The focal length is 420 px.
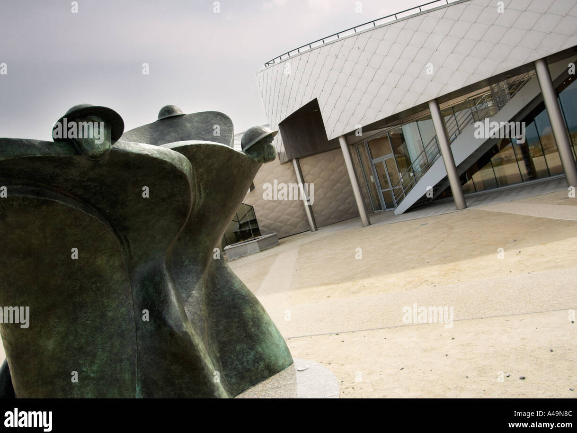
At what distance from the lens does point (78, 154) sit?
7.68ft

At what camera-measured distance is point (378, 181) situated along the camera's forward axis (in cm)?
2203

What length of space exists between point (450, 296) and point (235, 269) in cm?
1041

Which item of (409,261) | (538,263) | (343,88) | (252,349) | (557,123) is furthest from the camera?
(343,88)

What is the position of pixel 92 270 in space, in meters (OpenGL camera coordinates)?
(-1.29, -0.36, -2.75)

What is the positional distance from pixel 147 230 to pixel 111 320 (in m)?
0.65

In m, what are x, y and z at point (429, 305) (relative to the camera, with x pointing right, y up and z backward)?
(1.70, -1.07, -5.03)

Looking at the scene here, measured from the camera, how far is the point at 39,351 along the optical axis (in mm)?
2604

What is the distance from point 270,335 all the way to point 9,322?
2.12m

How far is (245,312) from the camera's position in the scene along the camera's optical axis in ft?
12.7

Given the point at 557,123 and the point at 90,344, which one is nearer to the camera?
the point at 90,344

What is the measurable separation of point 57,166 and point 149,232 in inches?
32.3

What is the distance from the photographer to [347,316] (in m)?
5.58

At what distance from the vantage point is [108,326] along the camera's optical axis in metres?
2.83

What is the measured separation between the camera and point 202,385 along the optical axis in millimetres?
2934

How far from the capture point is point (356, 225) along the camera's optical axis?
18.2 m

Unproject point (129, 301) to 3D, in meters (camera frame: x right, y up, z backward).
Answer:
(-1.12, -0.60, -2.96)

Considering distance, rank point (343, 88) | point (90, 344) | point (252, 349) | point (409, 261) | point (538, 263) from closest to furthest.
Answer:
point (90, 344), point (252, 349), point (538, 263), point (409, 261), point (343, 88)

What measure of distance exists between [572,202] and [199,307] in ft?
31.4

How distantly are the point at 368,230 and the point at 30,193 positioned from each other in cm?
1344

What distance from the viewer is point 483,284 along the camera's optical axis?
533 cm

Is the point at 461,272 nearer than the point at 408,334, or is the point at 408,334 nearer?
the point at 408,334

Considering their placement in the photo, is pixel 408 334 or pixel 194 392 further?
pixel 408 334
